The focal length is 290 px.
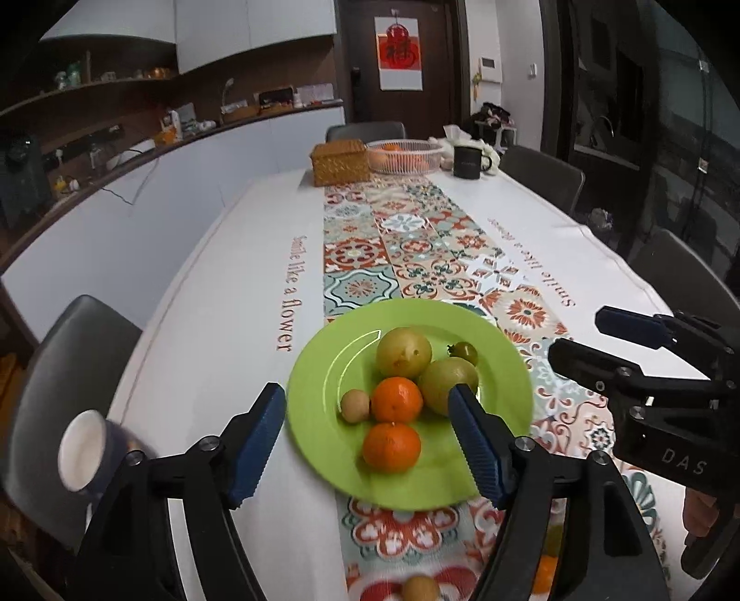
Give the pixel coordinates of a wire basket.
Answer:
[403,155]

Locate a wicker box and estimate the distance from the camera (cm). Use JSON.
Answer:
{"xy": [340, 162], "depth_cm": 69.4}

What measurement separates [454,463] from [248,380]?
216mm

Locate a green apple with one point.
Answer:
[447,382]

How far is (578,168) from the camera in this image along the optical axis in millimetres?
1393

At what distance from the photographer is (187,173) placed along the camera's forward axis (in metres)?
1.158

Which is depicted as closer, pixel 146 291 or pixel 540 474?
pixel 540 474

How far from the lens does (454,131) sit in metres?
0.791

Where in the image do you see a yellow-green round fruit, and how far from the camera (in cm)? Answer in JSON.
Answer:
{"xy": [403, 352], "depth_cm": 22.9}

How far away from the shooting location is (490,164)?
2.345 feet

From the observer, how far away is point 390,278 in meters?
0.387

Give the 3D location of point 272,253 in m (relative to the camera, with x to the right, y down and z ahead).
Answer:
(-0.165, -0.107, 0.472)

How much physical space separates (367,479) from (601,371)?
167mm

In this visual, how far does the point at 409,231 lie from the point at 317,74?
1.801 m

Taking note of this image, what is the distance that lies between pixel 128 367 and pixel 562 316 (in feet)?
1.946

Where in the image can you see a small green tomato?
(465, 352)

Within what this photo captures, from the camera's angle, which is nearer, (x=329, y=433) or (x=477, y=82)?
(x=329, y=433)

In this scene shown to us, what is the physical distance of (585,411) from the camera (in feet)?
0.689

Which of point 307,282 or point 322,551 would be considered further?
point 307,282

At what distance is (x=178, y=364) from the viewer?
0.970 ft

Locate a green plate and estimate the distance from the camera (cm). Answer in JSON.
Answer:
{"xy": [324, 393], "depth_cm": 24.7}

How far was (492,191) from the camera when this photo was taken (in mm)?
659

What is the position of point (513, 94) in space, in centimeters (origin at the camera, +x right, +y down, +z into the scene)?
(107.6, -161.5, 140.4)
